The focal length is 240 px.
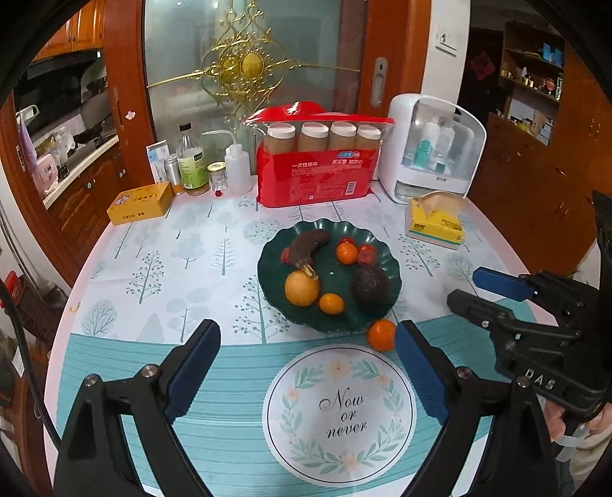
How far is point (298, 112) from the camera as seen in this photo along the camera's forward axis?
40.2 cm

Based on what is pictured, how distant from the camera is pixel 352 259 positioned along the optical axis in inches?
15.62

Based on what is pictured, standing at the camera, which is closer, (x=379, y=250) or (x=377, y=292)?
(x=377, y=292)

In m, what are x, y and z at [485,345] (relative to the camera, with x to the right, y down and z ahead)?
(0.323, 0.154, 0.306)

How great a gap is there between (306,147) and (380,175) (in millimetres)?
274

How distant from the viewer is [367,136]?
45.3cm

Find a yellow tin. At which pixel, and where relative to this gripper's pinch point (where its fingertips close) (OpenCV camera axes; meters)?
[139, 203], offset (-0.414, -0.175, 0.341)

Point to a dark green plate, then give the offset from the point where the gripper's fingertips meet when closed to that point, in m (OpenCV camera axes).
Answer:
(267,268), offset (-0.061, -0.020, 0.256)

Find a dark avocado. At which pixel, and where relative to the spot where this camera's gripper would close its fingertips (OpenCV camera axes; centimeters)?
(369, 285), offset (9.4, 0.3, 19.9)

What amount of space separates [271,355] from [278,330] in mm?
41

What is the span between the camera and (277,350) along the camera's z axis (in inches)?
12.21

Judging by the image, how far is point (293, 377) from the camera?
0.930 feet

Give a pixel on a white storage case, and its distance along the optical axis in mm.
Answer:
(432,153), 509 mm

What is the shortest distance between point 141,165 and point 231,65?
0.399 metres

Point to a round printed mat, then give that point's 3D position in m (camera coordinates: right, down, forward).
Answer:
[340,413], at (0.046, 0.196, 0.250)

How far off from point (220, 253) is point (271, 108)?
0.303 meters

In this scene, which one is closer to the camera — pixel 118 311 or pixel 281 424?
pixel 281 424

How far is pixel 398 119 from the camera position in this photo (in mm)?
446

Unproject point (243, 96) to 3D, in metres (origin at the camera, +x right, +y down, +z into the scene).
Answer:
(-0.165, -0.437, 0.506)

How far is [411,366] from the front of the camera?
89 mm

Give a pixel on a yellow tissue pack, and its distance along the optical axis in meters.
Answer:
(434, 224), 0.448 meters

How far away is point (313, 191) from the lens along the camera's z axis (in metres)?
0.523
